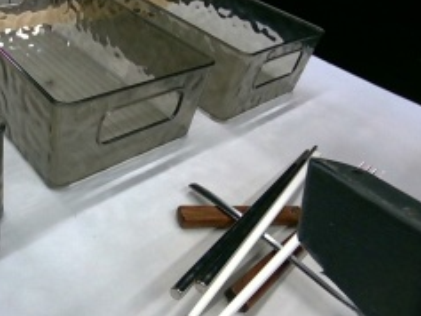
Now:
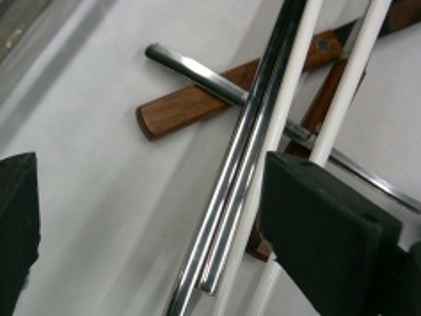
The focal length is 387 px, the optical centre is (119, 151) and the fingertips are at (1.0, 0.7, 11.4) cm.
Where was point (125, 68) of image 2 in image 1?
[175, 192]
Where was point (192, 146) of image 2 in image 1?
[206, 238]
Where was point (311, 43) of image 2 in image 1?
[285, 208]
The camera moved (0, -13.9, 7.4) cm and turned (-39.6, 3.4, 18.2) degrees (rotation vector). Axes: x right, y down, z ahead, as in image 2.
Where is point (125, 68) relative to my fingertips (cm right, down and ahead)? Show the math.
Same point in image 1: (175, 192)
Lens distortion: small
Corrected for the turn = (175, 192) rotated by (39.6, -3.4, -18.2) degrees = (123, -121)
Shift in y = -121 - 68 = -189 px
Pixels from centre = -121 - 151 = -272 px
Depth = (focal length × move down - pixels from centre × move ahead) / shift = (387 × (-13.9) - (-272) × 7.4) / (-189) = (-5379.3 - (-2012.8)) / (-189) = -3366.5 / (-189) = 17.8 cm
Right of the camera = (x - centre x) × depth / focal length = (125 - 119) × 17.8 / 387 = 0.3 cm
Down from the camera = (y - centre y) × depth / focal length = (68 - 151) × 17.8 / 387 = -3.8 cm
From the fingertips = (right, down, depth) - fingertips = (0.3, -3.8, 17.8) - (1.0, 0.7, 11.4) = (-0.7, -4.5, 6.4) cm
If I closed now, would that point be between the fingertips? no
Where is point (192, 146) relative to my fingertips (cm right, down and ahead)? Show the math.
Same point in image 1: (206, 238)
Lens distortion: small
Corrected for the turn = (206, 238) rotated by (39.6, -3.4, -18.2) degrees = (169, -73)
Shift in y = -73 - 146 = -219 px
Pixels from centre = -73 - 151 = -224 px
Depth = (focal length × move down - pixels from centre × move ahead) / shift = (387 × (-13.9) - (-224) × 7.4) / (-219) = (-5379.3 - (-1657.6)) / (-219) = -3721.7 / (-219) = 17.0 cm
Right of the camera = (x - centre x) × depth / focal length = (192 - 119) × 17.0 / 387 = 3.2 cm
Down from the camera = (y - centre y) × depth / focal length = (146 - 151) × 17.0 / 387 = -0.2 cm
From the fingertips = (right, down, depth) - fingertips = (3.2, -0.2, 17.0) - (1.0, 0.7, 11.4) = (2.2, -0.9, 5.6) cm
If I closed now, would that point be between the fingertips? no
